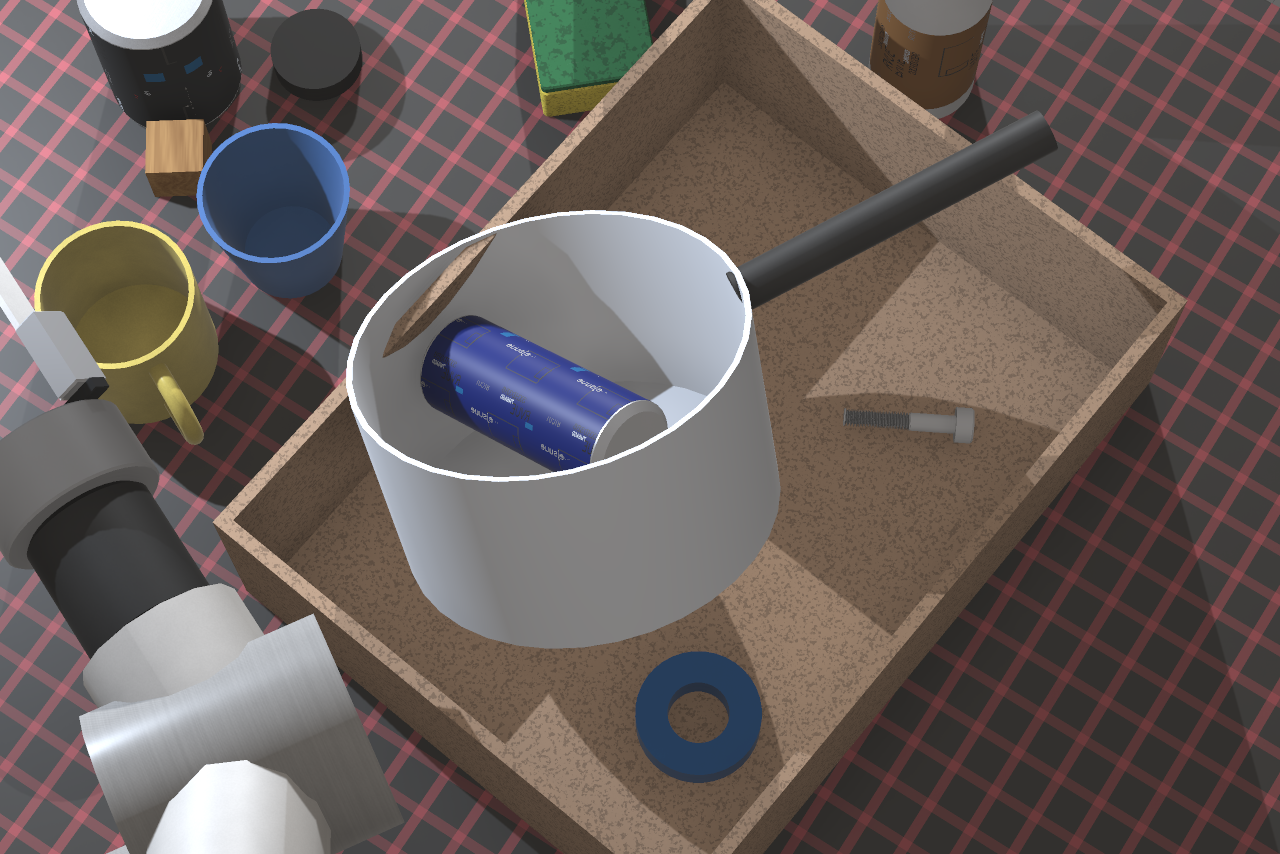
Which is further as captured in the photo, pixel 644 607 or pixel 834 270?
pixel 834 270

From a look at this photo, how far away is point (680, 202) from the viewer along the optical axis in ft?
5.144

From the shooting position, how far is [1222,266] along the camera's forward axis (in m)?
1.556

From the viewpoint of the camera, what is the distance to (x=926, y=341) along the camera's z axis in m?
1.539

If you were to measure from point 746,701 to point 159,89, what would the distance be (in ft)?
1.511

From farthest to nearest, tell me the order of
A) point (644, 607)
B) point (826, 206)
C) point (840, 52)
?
1. point (826, 206)
2. point (840, 52)
3. point (644, 607)

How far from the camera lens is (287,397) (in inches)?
60.40

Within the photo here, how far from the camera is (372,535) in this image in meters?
1.504

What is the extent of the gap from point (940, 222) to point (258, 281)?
372 mm

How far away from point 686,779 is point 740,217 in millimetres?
320

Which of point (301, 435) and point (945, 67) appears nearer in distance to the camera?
point (301, 435)

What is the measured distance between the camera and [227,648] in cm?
117.4

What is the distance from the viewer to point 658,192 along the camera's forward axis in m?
1.570

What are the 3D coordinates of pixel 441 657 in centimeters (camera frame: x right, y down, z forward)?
(-10.4, 12.1, 148.1)

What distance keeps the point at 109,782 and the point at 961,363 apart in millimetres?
584

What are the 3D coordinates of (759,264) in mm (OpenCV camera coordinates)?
(58, -79, 1372)

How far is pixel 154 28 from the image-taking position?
148.7cm
